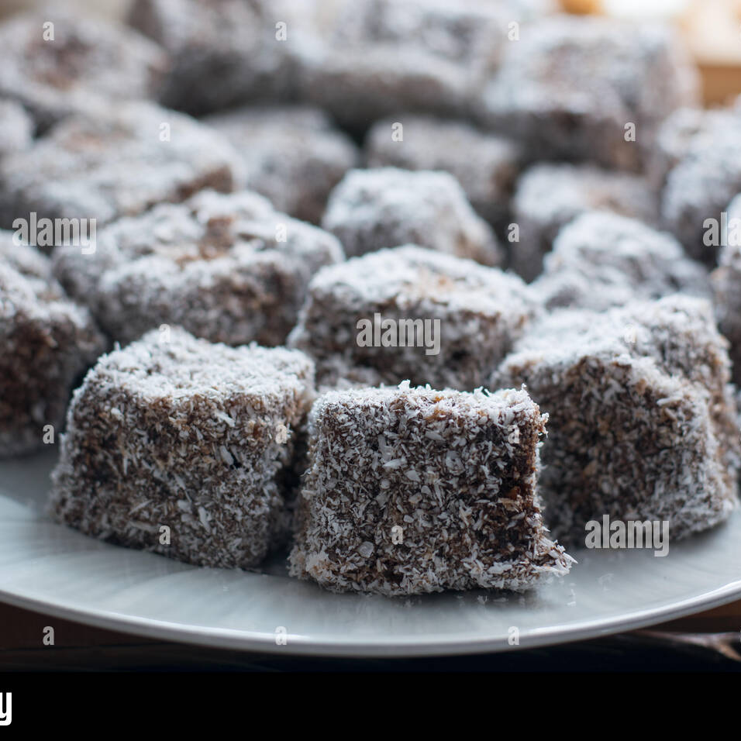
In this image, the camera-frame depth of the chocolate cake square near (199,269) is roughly 25.4 centimeters.
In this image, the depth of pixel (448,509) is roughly 21.5 centimeters.
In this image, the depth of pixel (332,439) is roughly 21.7 centimeters.
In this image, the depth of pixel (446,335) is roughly 24.1 centimeters.
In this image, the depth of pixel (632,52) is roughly 33.8 centimeters.
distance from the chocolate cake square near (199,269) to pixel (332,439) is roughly 5.4 centimeters
